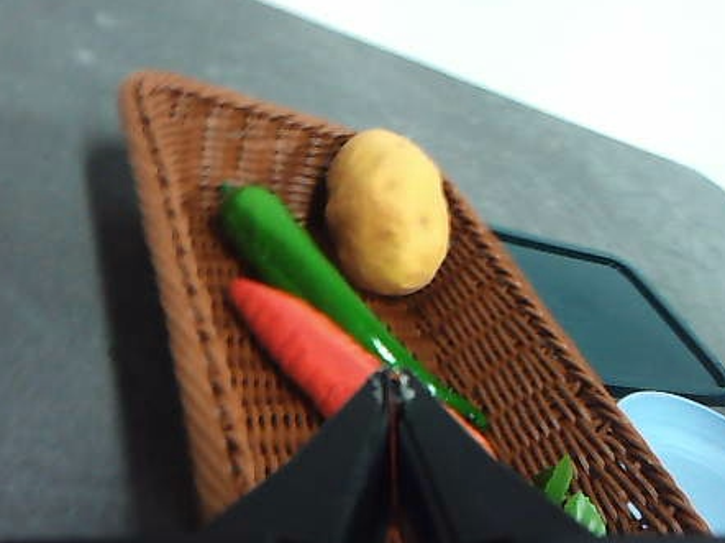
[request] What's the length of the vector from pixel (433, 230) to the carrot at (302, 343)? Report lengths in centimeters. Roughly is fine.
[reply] 11 centimeters
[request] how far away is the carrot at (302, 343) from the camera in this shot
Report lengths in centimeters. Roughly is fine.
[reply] 30 centimeters
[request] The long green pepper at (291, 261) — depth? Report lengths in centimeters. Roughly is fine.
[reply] 34 centimeters
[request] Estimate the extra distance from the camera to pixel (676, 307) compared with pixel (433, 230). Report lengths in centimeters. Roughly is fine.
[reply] 26 centimeters
